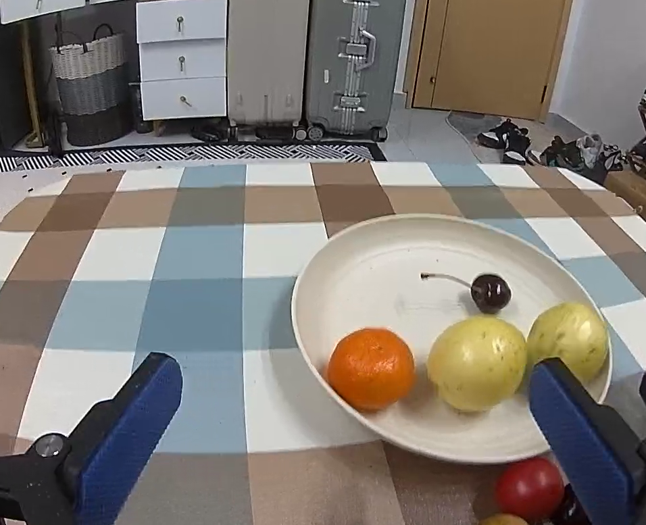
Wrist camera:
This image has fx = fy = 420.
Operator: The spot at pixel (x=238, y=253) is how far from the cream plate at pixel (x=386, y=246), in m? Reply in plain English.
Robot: The estimated distance from the spot at pixel (x=238, y=253) to the cream plate at pixel (x=386, y=246) is 0.109 m.
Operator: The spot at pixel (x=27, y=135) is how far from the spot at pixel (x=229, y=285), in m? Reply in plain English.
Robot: The estimated distance from the spot at pixel (x=27, y=135) to the spot at pixel (x=229, y=285) is 1.918 m.
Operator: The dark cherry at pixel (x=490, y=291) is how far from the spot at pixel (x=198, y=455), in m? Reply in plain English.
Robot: The estimated distance from the dark cherry at pixel (x=490, y=291) to the spot at pixel (x=198, y=455) is 0.198 m.
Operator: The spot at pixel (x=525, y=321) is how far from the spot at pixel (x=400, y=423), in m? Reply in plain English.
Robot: The estimated distance from the spot at pixel (x=525, y=321) to the spot at pixel (x=400, y=423) is 0.122 m.
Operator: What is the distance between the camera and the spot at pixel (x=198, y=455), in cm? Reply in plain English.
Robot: Measured from the camera, the spot at pixel (x=198, y=455) is 18.1 cm away.
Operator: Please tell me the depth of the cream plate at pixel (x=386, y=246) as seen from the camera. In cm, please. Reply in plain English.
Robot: The range from the camera to the cream plate at pixel (x=386, y=246) is 29.9 cm.
